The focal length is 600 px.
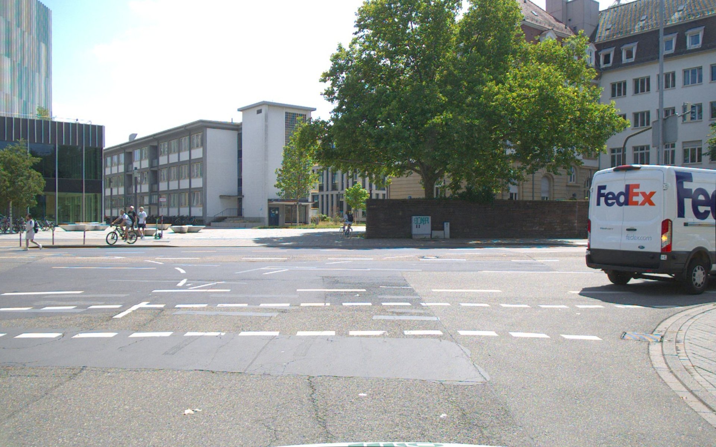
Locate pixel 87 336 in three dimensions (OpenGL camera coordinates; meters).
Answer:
(-3.50, -1.41, -7.62)

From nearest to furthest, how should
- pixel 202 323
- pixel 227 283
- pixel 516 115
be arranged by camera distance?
pixel 202 323
pixel 227 283
pixel 516 115

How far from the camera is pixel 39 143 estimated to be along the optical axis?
5918 centimetres

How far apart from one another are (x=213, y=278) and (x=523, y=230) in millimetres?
27729

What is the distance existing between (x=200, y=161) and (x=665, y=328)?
65.3 m

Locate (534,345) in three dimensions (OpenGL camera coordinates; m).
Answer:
(2.06, -1.44, -7.24)

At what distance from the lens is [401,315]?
30.1 feet

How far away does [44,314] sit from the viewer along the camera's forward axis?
30.1 feet

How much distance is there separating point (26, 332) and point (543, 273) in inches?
474

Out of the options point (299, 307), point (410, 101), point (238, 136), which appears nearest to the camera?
point (299, 307)

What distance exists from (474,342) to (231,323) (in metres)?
3.39

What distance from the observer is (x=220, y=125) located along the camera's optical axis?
68786 millimetres

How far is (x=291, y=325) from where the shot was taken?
27.8 ft

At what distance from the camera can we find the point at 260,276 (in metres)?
14.9

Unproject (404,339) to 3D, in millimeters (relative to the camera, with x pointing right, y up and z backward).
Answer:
(495, -1414, -7443)

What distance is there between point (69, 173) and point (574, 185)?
50.2 metres

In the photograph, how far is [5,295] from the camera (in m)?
11.6

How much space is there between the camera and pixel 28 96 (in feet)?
247

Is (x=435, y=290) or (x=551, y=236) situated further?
(x=551, y=236)

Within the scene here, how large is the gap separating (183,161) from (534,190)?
138 feet

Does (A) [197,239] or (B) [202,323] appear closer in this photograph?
(B) [202,323]

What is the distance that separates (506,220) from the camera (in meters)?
38.2

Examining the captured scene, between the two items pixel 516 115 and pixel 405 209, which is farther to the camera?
pixel 405 209
